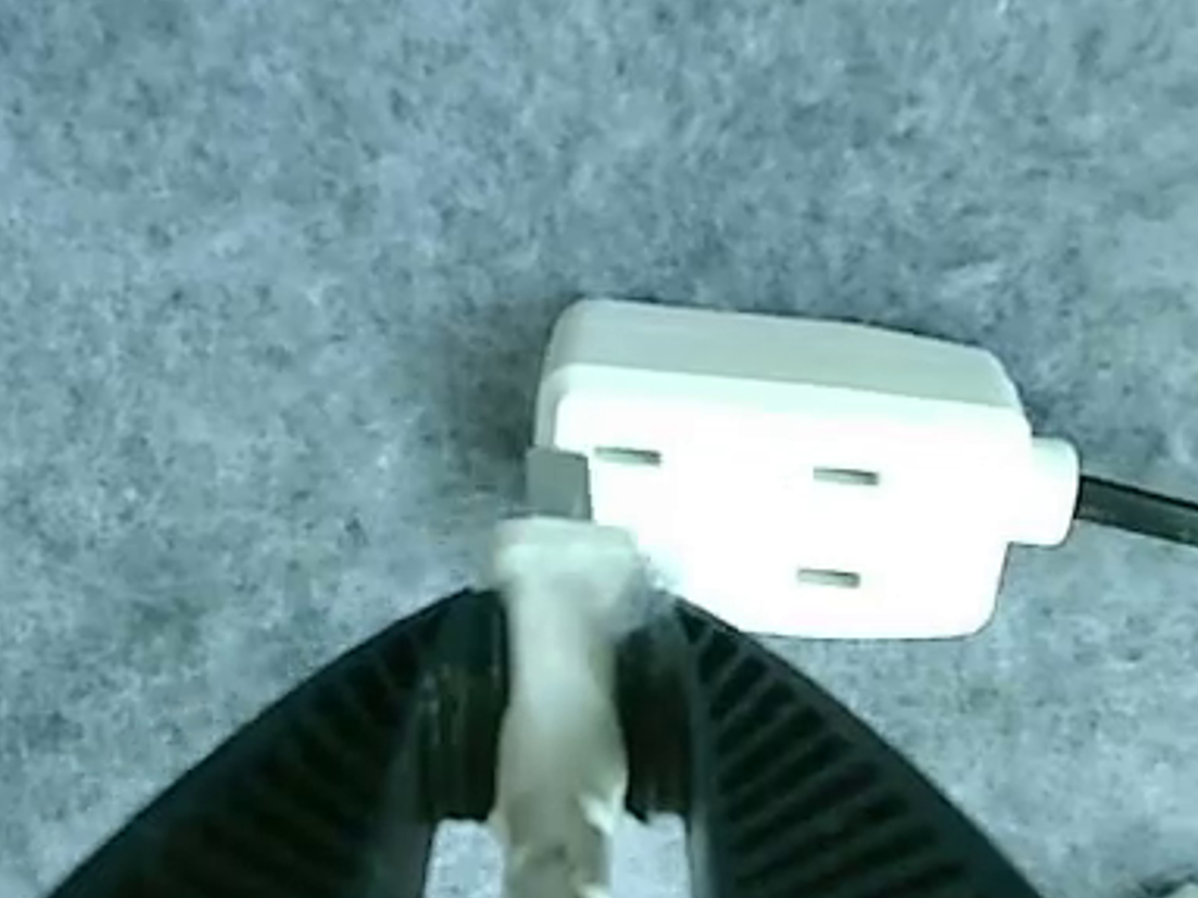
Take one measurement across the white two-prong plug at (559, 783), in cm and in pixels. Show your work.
True span ≈ 1.1 cm
Edge pixels: (499, 783), (627, 784)
Span in the image = √((627 - 499)² + (784 - 783)²) = 128 px
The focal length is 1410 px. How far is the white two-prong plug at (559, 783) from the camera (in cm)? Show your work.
Distance = focal length · true span / span in the image = 1410 · 1.1 / 128 = 12.1 cm
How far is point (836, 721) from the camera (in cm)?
11.1
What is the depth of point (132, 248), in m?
0.151
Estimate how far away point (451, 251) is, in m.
0.152
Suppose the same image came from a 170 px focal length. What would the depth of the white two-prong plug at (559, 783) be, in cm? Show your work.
Distance = focal length · true span / span in the image = 170 · 1.1 / 128 = 1.5 cm
